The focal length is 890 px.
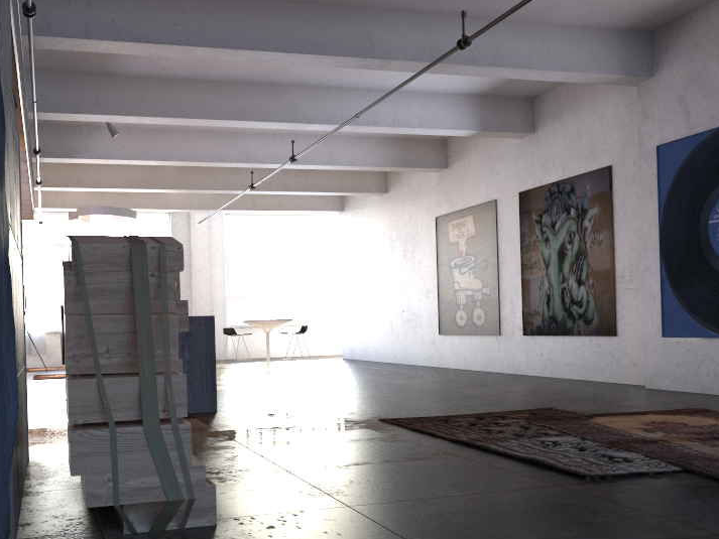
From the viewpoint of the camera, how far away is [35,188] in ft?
53.4

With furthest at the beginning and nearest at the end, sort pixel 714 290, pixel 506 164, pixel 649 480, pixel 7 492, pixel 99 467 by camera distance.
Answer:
pixel 506 164 → pixel 714 290 → pixel 649 480 → pixel 99 467 → pixel 7 492

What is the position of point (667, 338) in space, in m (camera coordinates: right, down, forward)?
(3.37, 0.76, 9.84)

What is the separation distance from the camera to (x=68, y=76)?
426 inches

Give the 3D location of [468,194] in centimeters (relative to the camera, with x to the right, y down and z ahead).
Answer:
(180, -123, 1490)

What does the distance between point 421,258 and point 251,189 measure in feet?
11.1

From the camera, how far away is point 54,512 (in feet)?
13.4

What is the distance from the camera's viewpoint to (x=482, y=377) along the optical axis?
12893mm

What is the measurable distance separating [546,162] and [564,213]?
0.87 metres

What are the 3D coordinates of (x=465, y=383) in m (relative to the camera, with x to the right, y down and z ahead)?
(1.40, 1.51, 11.77)

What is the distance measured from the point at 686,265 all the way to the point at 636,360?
161 cm

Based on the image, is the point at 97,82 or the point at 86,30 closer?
the point at 86,30

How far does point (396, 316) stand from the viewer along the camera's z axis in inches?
706

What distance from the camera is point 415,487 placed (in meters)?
4.49

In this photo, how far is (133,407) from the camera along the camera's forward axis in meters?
3.52

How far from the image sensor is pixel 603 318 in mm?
11322

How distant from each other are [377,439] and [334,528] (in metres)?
2.75

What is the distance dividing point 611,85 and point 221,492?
8.43 meters

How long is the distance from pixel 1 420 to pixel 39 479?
3295mm

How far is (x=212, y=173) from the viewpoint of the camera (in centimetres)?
1720

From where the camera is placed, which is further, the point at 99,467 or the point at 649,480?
the point at 649,480

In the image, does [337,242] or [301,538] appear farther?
[337,242]

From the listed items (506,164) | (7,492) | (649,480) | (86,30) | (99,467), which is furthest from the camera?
(506,164)
